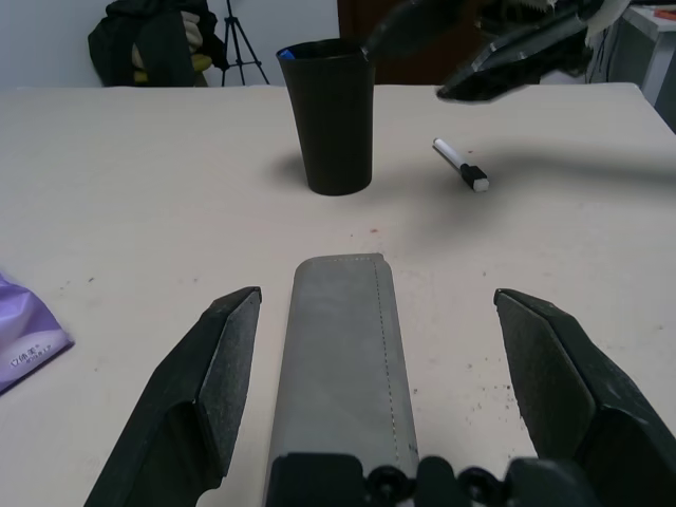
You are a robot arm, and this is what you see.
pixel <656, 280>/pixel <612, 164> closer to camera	pixel <656, 280>
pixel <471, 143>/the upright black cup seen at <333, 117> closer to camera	upright black cup seen at <333, 117>
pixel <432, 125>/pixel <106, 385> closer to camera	pixel <106, 385>
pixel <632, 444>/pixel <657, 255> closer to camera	pixel <632, 444>
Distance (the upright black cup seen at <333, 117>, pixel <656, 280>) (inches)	9.5
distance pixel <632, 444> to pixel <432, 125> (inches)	18.3
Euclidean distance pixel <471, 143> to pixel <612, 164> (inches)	5.1
